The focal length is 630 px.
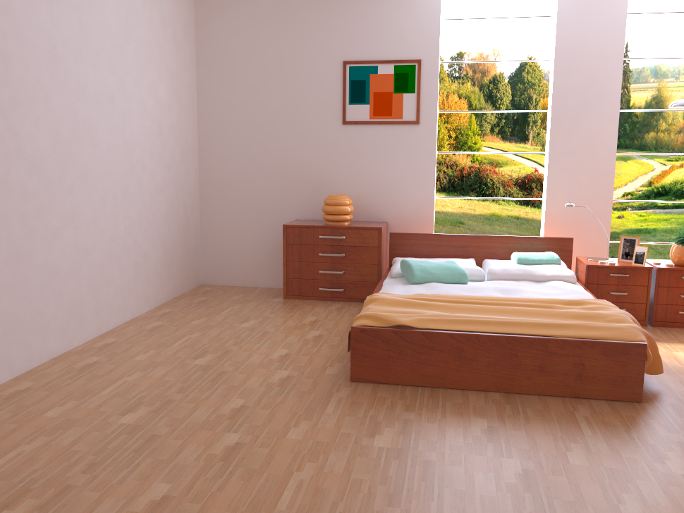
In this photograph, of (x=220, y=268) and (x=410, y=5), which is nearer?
(x=410, y=5)

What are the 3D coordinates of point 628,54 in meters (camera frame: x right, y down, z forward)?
(3.01, -2.12, 6.61)

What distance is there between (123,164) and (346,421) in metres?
2.54

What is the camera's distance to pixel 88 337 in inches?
155

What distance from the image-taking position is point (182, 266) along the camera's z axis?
530cm

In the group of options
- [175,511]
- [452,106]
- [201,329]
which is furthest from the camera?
[452,106]

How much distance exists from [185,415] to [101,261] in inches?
65.3

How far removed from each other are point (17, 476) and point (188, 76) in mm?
3815

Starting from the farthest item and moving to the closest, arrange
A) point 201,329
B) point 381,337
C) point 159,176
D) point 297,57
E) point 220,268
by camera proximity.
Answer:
point 220,268
point 297,57
point 159,176
point 201,329
point 381,337

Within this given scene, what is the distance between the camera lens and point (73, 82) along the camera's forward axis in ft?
12.1

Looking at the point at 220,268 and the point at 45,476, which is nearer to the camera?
the point at 45,476

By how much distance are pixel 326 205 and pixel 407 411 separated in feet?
8.31

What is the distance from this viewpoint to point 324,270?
5.09m

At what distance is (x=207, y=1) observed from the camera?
5.33m

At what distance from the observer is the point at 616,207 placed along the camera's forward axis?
6859 millimetres

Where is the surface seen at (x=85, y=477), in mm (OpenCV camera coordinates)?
(-933, 804, 2265)

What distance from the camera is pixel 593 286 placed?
4463 mm

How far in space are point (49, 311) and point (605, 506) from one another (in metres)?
2.97

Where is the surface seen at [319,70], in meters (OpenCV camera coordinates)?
(-0.19, -1.56, 5.25)

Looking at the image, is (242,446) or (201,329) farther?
(201,329)

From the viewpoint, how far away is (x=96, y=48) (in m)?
3.91

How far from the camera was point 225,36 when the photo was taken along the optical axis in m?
5.35

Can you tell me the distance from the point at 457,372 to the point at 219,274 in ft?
10.1
